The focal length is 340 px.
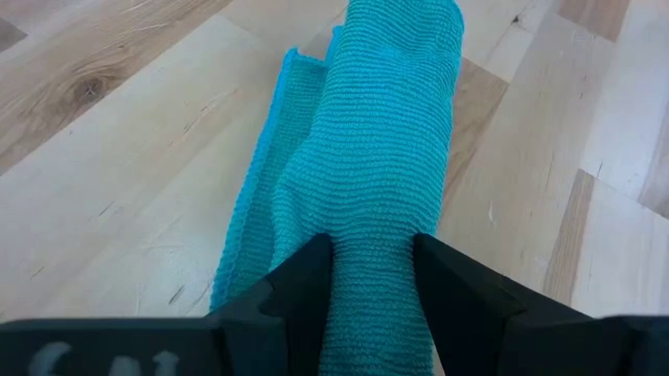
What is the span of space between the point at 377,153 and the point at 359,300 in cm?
4.9

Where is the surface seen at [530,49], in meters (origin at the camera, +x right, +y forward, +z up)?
(0.091, 0.159, 0.067)

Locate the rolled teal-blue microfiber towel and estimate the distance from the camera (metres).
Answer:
(366, 157), 0.116 metres

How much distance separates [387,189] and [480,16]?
0.110 metres

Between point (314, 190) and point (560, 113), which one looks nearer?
point (314, 190)

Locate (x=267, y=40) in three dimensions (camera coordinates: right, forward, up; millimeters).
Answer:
(-29, 139, 62)

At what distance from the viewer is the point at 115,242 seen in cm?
10.2

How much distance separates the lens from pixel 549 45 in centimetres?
16.1

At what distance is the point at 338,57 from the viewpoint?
0.132 meters

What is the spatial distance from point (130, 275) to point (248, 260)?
0.034m

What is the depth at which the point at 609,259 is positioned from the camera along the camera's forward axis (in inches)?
4.91

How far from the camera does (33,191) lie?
0.104 m

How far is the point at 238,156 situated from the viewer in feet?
0.392

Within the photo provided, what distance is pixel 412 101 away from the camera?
0.123 metres

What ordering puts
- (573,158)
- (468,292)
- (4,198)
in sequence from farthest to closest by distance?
(573,158), (4,198), (468,292)

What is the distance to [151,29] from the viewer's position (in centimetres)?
13.1

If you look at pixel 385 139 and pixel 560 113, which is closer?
pixel 385 139

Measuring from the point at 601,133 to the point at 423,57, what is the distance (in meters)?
0.088
